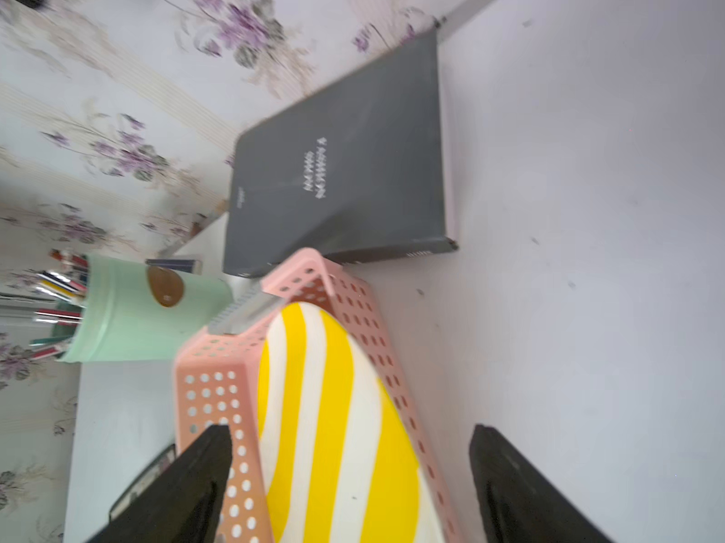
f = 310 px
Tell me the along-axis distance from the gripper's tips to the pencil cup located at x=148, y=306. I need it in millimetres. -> 212
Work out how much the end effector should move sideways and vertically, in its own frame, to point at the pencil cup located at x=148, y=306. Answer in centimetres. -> 21.2 to the left; 9.3 down
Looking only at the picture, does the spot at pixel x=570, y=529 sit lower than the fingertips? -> yes
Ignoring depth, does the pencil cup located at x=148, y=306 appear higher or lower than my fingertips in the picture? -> higher
